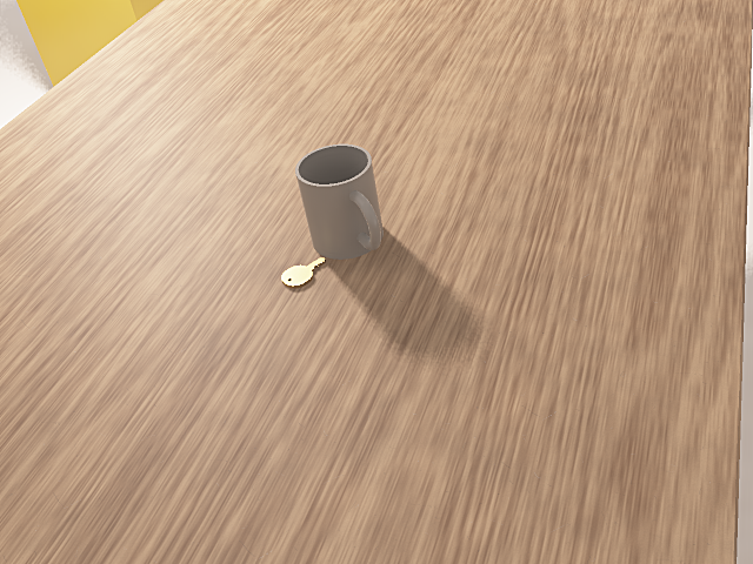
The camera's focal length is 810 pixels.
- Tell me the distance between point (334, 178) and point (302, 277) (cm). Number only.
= 10.7
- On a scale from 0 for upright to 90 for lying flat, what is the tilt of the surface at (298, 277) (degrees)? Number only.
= 89
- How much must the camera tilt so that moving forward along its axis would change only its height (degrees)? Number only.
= 50
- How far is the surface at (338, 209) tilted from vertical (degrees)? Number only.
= 0
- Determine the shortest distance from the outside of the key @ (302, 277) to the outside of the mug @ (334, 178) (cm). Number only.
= 0.4
